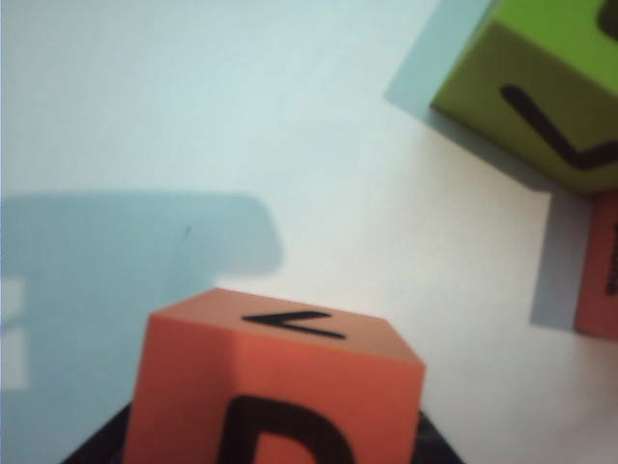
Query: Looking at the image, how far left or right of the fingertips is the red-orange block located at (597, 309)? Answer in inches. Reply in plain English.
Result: That's 3.3in right.
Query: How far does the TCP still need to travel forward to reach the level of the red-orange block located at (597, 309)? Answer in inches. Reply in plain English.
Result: Around 1.2in to go.
